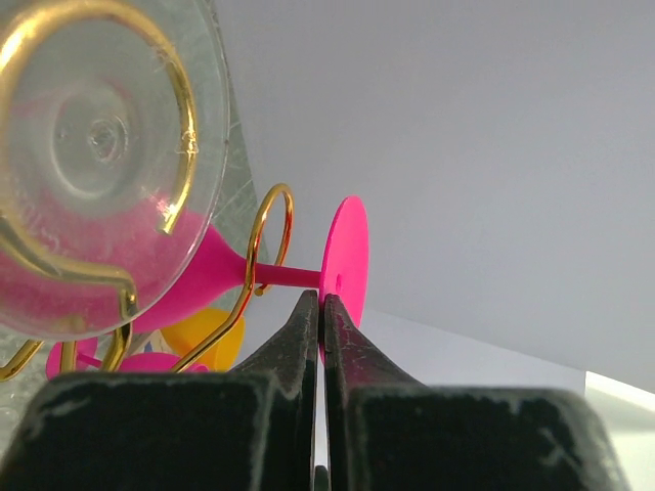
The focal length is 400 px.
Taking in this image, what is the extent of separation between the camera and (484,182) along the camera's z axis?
66.2 centimetres

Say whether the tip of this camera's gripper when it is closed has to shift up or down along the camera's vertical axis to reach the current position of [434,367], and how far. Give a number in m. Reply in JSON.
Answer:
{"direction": "down", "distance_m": 0.282}

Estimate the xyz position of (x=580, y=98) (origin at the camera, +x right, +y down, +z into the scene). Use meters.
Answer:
(0.327, -0.192, 0.509)

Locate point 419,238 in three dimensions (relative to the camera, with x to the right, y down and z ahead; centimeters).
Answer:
(19.1, -1.9, 82.9)

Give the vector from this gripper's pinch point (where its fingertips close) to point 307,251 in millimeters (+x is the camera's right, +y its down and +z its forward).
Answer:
(-49, -11, 867)

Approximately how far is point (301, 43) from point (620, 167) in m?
0.491

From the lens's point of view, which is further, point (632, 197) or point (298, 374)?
point (632, 197)

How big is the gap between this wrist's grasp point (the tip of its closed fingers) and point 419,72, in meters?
0.502

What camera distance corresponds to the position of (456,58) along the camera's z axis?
52.4 centimetres

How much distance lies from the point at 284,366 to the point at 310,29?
0.587 m

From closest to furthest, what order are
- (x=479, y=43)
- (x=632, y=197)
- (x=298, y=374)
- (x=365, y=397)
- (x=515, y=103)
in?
1. (x=365, y=397)
2. (x=298, y=374)
3. (x=479, y=43)
4. (x=515, y=103)
5. (x=632, y=197)

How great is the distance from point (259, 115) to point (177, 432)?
74.4 cm

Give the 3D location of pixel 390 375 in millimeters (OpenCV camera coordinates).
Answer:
(12, 24, 75)

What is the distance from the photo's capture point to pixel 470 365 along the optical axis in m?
1.009

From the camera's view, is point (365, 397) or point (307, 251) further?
point (307, 251)

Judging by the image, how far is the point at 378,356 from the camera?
0.086 meters

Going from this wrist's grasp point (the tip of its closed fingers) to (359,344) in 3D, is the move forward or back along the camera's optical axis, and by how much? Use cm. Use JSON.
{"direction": "back", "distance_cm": 5.5}

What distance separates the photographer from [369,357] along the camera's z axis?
0.085 metres

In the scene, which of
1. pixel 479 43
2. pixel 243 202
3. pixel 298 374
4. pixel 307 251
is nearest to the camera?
pixel 298 374

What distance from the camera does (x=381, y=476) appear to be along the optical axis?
2.9cm

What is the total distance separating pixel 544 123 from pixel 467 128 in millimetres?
104

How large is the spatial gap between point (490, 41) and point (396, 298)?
663 mm

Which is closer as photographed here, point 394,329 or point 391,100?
point 391,100

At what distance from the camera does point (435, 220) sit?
2.526 ft

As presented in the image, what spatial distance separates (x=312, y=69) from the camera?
613 millimetres

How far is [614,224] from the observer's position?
25.02 inches

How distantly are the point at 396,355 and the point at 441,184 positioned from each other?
50.8 centimetres
